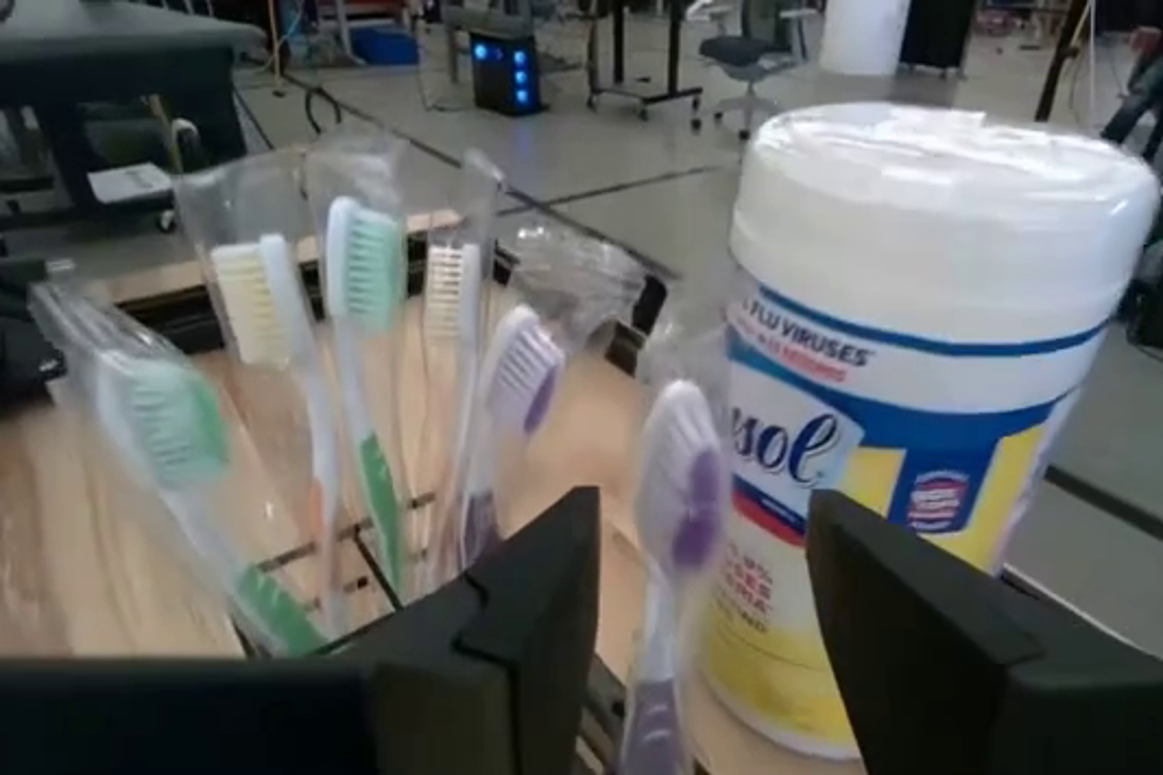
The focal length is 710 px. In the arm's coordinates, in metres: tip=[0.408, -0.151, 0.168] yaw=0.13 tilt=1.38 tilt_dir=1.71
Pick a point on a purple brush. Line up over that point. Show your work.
Purple brush: at (681, 492)
Where the gripper would land: (687, 758)
Error right in the image ≈ -0.003 m
Error up in the image ≈ 0.005 m
Image right, in the arm's axes = (cos(yaw), sin(yaw)) = (cos(0.13), sin(0.13)) = (0.992, 0.130)
Image up, in the arm's axes = (-sin(yaw), cos(yaw)) = (-0.130, 0.992)
Move = error right × image right + error up × image up = -0.003 × (0.992, 0.130) + 0.005 × (-0.130, 0.992) = (-0.004, 0.005) m
New position = tip + move = (0.408, -0.151) + (-0.004, 0.005) = (0.404, -0.146) m
Length of the move = √((-0.004)² + 0.005²) = 0.006 m
Lined up before the move (within 0.02 m)? 0.006 < 0.02, so yes
